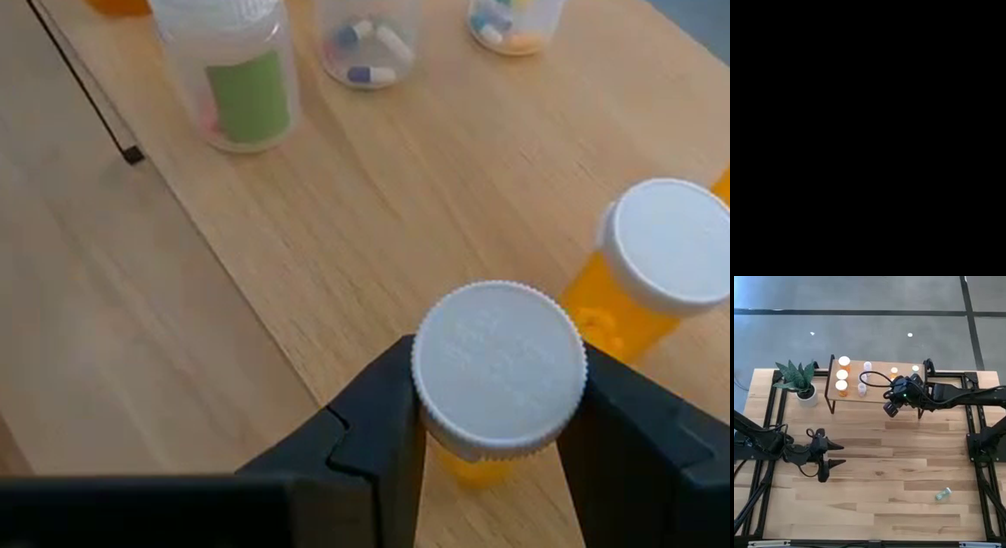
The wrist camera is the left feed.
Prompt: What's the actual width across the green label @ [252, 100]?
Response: I'd put it at 2.0 centimeters.

